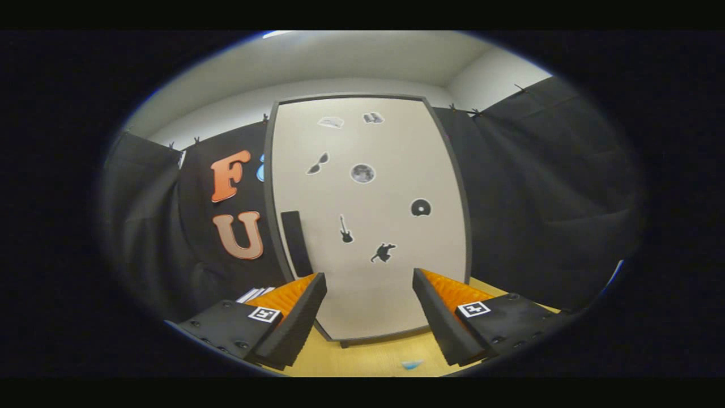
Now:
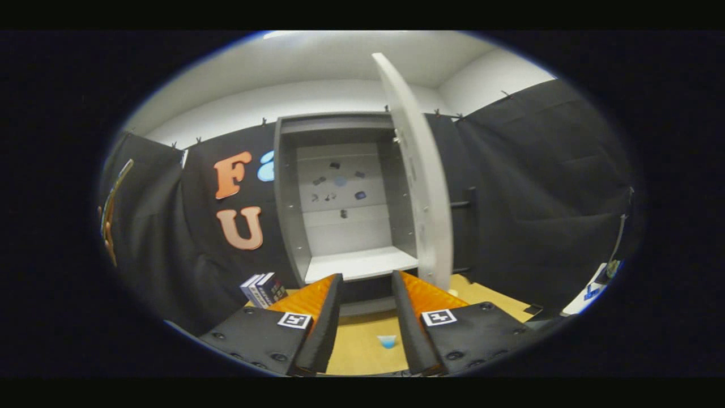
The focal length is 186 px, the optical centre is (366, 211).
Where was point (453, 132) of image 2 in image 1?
[471, 127]
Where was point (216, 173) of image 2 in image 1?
[212, 174]
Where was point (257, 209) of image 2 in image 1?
[255, 215]
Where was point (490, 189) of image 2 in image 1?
[514, 188]
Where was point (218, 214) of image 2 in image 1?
[215, 219]
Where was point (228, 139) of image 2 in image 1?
[227, 137]
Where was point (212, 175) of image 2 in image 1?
[208, 176]
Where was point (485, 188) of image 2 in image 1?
[508, 187]
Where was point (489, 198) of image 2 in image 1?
[513, 198]
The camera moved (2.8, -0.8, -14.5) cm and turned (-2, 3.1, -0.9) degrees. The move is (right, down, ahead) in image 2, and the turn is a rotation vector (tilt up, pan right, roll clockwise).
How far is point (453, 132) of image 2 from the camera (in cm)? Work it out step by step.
In image 1: (471, 127)
Lens distortion: too large to triangulate
Estimated depth ~ 124.7 cm
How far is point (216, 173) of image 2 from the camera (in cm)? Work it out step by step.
In image 1: (212, 174)
Lens distortion: too large to triangulate
Estimated depth ~ 85.4 cm
